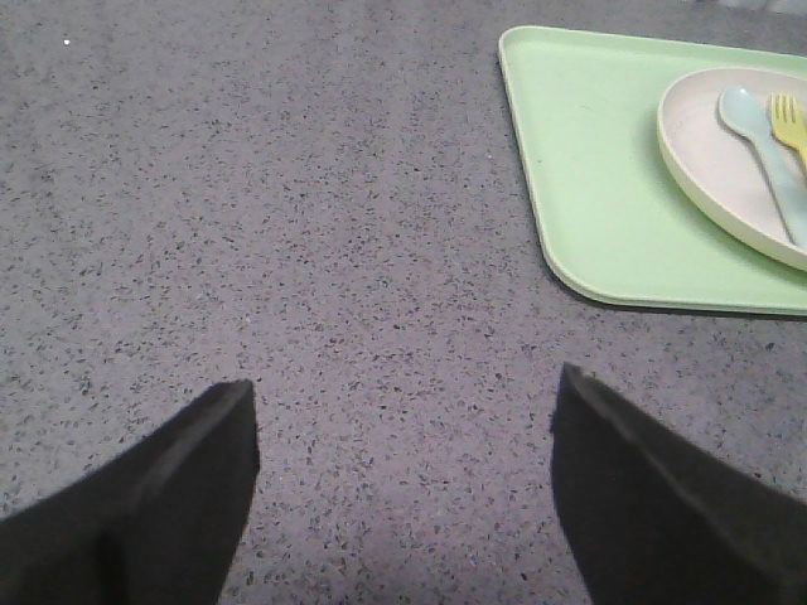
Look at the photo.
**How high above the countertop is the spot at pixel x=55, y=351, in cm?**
Around 0.0 centimeters

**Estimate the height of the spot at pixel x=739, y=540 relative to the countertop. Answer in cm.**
Around 17.9 centimeters

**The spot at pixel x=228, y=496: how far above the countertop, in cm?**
Around 14.1 centimeters

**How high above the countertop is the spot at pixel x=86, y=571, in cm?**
Around 17.0 centimeters

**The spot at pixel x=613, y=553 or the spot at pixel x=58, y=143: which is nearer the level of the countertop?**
The spot at pixel x=58, y=143

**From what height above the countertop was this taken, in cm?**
Around 24.2 centimeters

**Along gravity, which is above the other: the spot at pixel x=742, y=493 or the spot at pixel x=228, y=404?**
The spot at pixel x=742, y=493

